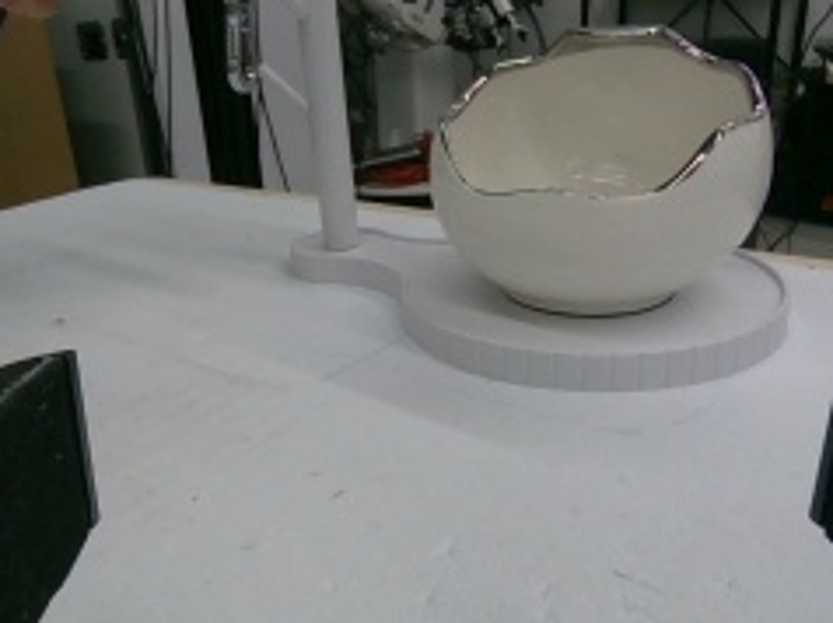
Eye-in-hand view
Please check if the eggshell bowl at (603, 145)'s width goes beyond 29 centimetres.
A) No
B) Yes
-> A) No
